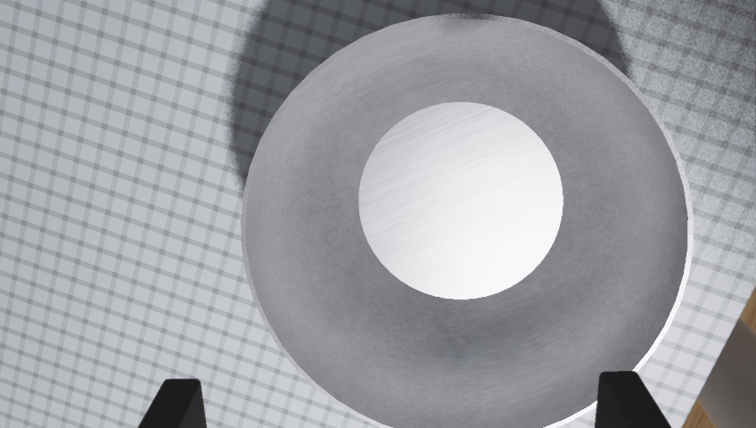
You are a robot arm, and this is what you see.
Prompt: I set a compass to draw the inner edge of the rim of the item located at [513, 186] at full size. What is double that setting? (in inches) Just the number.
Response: 7.1

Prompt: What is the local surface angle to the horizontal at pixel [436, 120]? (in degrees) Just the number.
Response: 0

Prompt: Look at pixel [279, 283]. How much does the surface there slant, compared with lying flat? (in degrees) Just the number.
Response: 77

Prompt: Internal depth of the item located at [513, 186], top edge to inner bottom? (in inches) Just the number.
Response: 2.9

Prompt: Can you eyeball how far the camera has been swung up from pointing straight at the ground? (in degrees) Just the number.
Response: 16

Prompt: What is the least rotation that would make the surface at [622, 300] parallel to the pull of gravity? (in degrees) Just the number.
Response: 23

